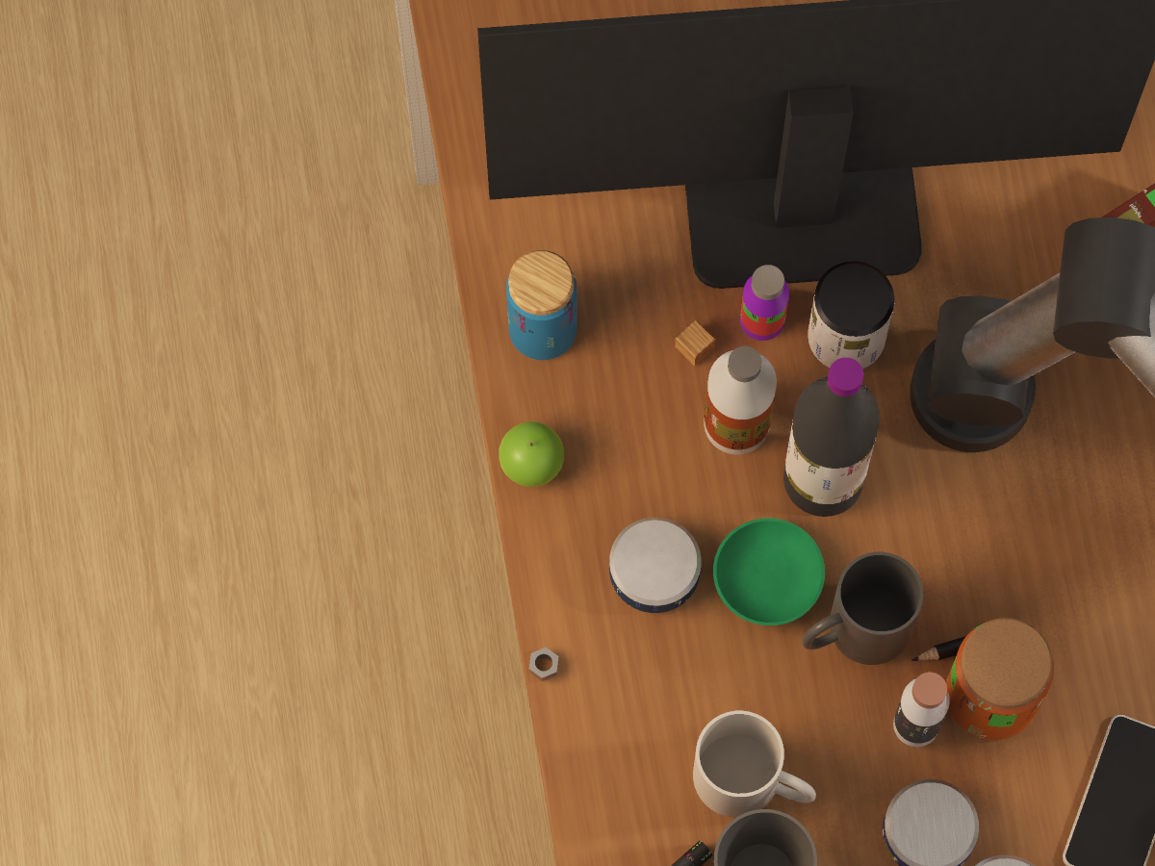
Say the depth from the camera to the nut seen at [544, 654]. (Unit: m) I'd say 3.25 meters.
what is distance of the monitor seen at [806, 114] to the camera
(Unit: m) Approximately 3.13 meters.
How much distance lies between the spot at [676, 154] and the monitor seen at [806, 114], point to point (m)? That's roughly 0.17 meters.
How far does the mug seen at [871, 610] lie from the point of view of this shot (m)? 3.27 meters from the camera.
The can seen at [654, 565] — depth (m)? 3.25 meters from the camera.
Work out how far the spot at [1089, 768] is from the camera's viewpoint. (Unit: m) About 3.23 meters from the camera.
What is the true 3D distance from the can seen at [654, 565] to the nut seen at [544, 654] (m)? My estimate is 0.13 meters.
